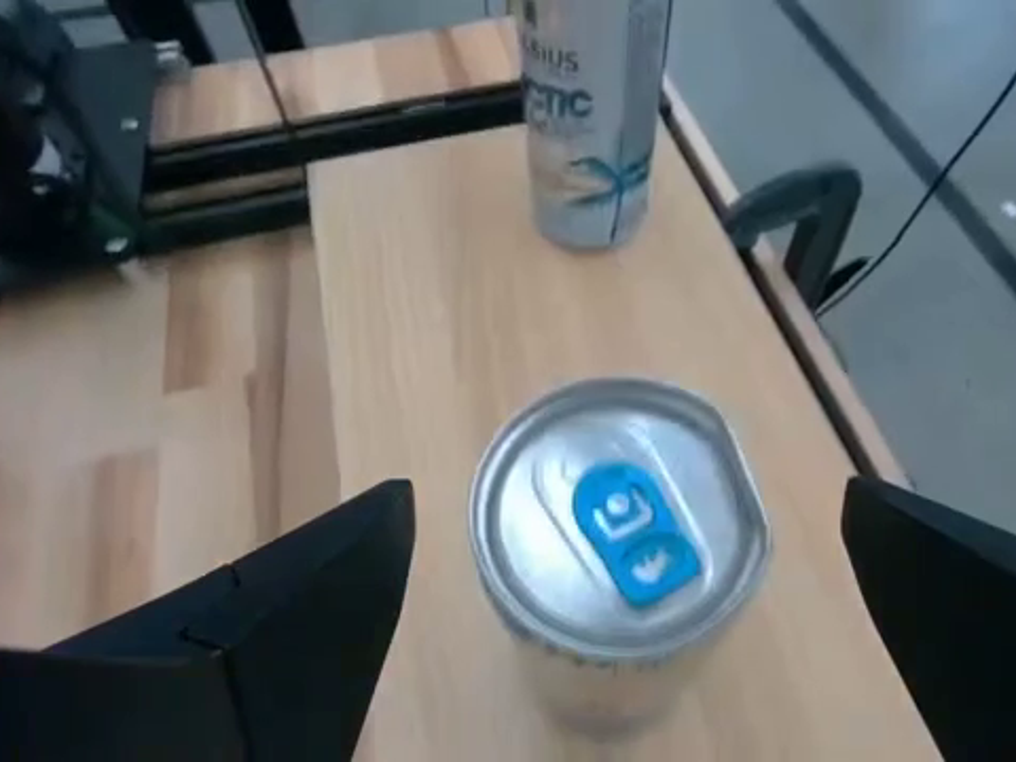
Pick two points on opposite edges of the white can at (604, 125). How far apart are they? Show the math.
Physical size ≈ 5.2 cm
Endpoints: (528, 125), (655, 125)
Size in the image = 655 - 528 = 127 px
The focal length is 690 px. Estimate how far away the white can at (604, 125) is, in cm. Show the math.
Depth = focal length * physical size / size in the image = 690 * 5.2 / 127 = 28.3 cm
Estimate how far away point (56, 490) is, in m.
0.317
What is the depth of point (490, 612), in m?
0.241
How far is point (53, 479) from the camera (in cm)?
32.0
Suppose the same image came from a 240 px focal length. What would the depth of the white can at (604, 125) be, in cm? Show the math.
Depth = focal length * physical size / size in the image = 240 * 5.2 / 127 = 9.8 cm
